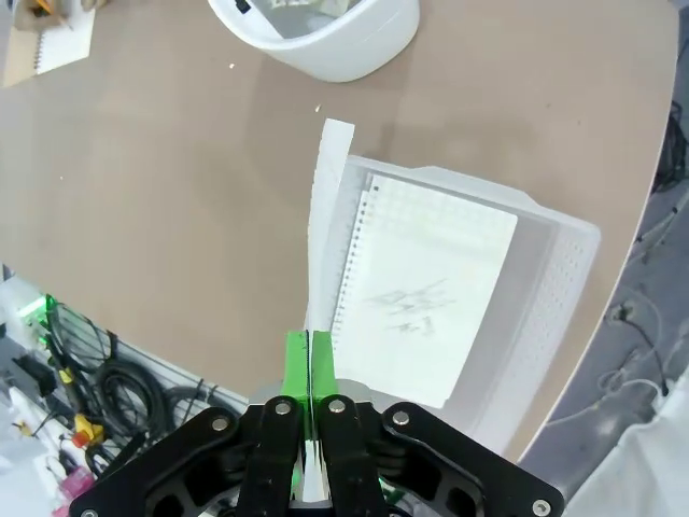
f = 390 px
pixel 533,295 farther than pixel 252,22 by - 13 centimeters.
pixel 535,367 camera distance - 31 centimeters.
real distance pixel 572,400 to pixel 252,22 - 157 centimeters.
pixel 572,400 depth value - 128 centimeters.
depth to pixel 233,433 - 9 centimeters.
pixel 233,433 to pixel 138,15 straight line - 50 centimeters.
